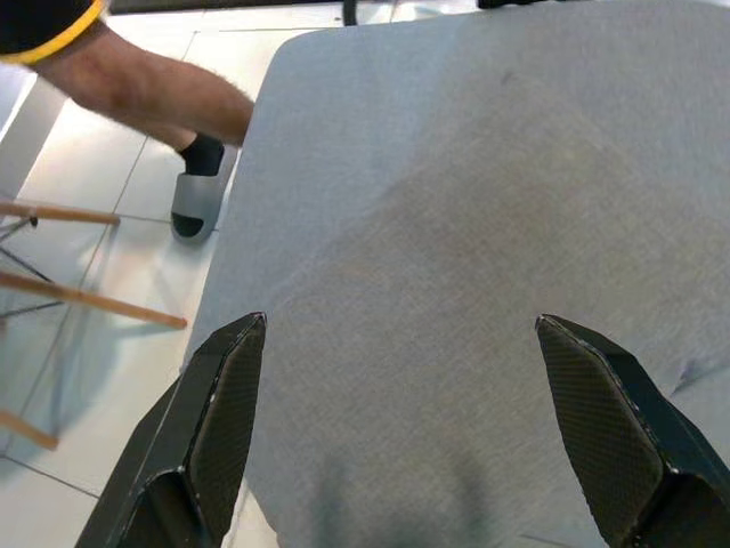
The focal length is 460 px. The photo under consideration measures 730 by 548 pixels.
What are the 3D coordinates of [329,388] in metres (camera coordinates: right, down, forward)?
(-0.019, 0.070, 0.274)

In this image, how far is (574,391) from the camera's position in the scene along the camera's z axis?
0.315ft

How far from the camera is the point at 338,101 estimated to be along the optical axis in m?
0.57

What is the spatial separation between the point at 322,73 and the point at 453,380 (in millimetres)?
483

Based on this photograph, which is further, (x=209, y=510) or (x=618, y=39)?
(x=618, y=39)

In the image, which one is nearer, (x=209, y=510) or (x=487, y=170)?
(x=209, y=510)

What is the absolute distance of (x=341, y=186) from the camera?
509mm

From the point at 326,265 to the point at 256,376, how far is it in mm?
206

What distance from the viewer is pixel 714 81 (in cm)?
44.6

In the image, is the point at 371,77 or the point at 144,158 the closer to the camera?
the point at 371,77

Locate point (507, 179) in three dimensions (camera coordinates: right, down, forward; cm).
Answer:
(9.6, -6.0, 30.6)

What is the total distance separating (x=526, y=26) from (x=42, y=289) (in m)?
0.80

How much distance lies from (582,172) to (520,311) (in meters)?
0.10

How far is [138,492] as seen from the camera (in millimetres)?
63

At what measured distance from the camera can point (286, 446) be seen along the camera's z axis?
0.27 meters

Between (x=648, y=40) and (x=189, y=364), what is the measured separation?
583 mm

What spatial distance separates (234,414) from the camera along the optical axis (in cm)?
8.6

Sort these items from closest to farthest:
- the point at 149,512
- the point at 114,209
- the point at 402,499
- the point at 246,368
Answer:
1. the point at 149,512
2. the point at 246,368
3. the point at 402,499
4. the point at 114,209

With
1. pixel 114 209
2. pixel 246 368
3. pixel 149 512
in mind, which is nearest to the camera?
pixel 149 512

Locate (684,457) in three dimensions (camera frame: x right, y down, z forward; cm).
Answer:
(4.8, 2.8, 6.8)

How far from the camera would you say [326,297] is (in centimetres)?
29.7

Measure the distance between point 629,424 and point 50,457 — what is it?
112.1cm

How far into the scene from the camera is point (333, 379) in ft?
0.90
